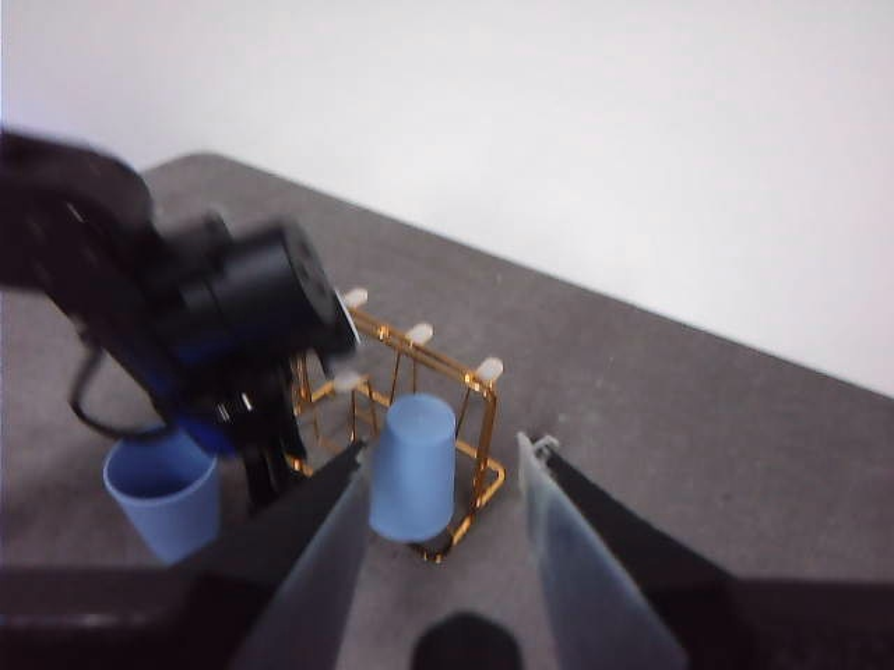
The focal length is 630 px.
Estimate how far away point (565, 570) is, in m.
0.10
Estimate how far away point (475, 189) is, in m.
0.92
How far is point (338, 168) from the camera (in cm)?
101.4
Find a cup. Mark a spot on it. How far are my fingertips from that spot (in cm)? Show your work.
Where the fingertips would meet: at (457, 454), depth ~ 13.4 cm
Cup: at (414, 459), depth ~ 48.7 cm
Ahead = object depth - fingertip depth = 48.7 - 13.4 = 35.3 cm
Right of the fingertips ~ -3.4 cm
Down from the fingertips ~ 7.3 cm
Total distance = sqrt(ahead**2 + right**2 + down**2) = sqrt(35.3**2 + (-3.4)**2 + 7.3**2) = 36.2 cm
